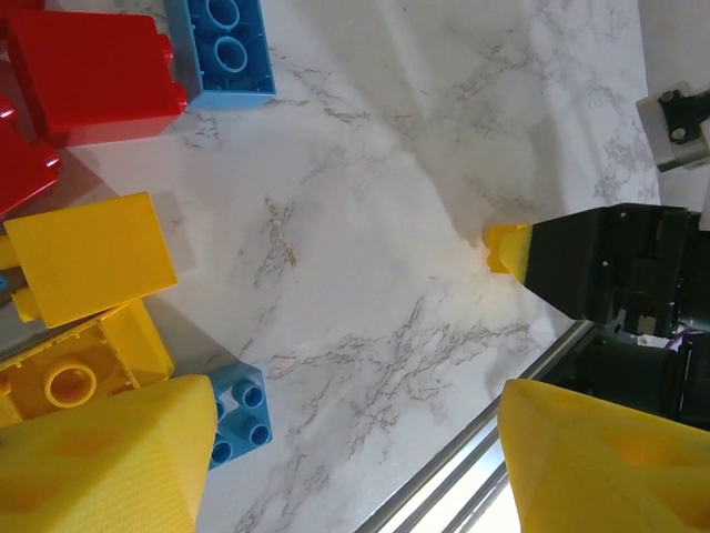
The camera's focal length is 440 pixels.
Prompt: To centre the red lego @ (92, 72) by trimming the frame, which side should I trim, right or left?
A. left
B. right
Response: B

Prompt: Rotate the picture so its left edge becomes the top. Is the red lego @ (92, 72) now above or below the blue brick @ (237, 383)?
A. below
B. above
Response: B

